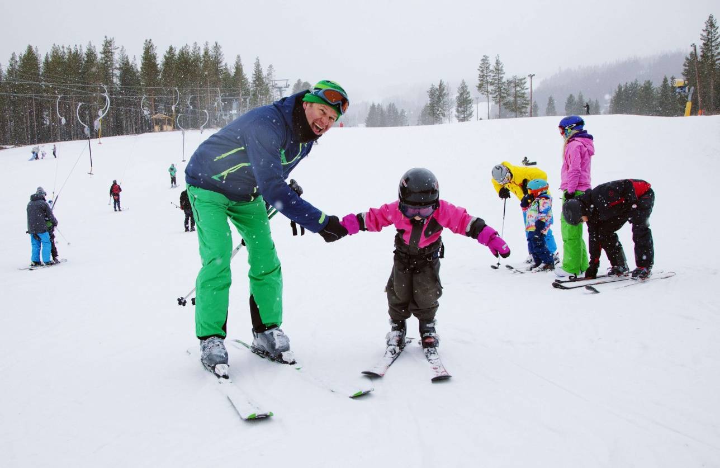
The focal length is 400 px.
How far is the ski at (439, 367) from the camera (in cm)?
293.0
